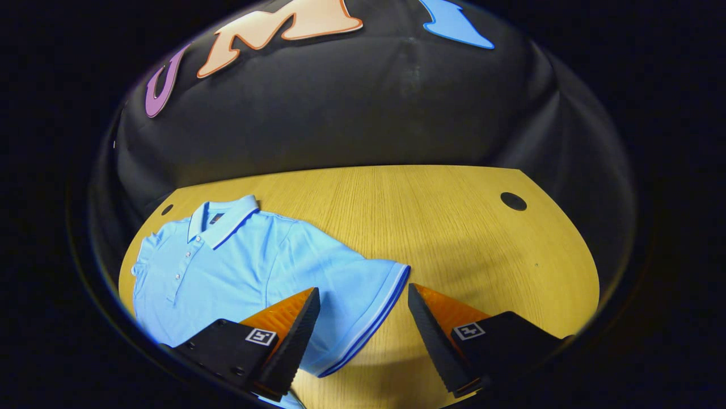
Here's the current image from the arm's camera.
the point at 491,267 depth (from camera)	16.7 cm
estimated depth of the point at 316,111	28.9 cm
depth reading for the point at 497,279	15.3 cm
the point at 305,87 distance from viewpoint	25.0 cm
